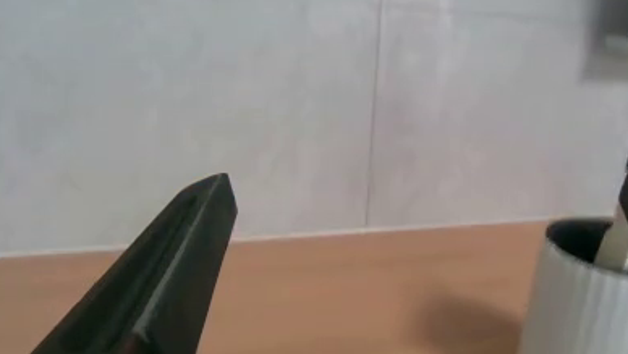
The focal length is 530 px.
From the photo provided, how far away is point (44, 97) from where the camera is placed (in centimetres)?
80.3

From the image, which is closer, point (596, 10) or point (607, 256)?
point (607, 256)

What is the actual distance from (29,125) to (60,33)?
0.458 ft

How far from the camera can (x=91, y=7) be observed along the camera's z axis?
774 millimetres

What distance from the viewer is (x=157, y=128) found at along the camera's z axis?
85.1 cm

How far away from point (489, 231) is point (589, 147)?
0.300 meters

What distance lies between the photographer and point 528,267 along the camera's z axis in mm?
841

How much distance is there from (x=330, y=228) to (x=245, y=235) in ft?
0.514

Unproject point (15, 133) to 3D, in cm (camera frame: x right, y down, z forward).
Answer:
(-41.5, -6.0, 81.2)

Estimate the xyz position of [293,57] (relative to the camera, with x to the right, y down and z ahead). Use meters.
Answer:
(-0.029, -0.187, 0.854)

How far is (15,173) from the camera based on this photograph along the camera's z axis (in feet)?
2.732

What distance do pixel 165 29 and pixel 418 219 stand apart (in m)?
0.545

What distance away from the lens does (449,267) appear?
83.2cm

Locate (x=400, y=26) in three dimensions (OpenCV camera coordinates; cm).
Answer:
(14.3, -24.7, 87.2)

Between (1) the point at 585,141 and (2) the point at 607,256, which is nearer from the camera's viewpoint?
(2) the point at 607,256

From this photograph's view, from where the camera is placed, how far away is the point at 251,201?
926mm

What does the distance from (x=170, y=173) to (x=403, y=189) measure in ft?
1.339

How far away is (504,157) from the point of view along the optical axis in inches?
39.74

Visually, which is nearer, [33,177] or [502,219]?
[33,177]

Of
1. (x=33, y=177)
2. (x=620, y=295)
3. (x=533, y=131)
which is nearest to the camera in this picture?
(x=620, y=295)

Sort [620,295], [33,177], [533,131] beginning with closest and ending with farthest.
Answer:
[620,295]
[33,177]
[533,131]

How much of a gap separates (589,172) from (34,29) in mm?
1023

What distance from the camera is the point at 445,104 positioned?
940 mm
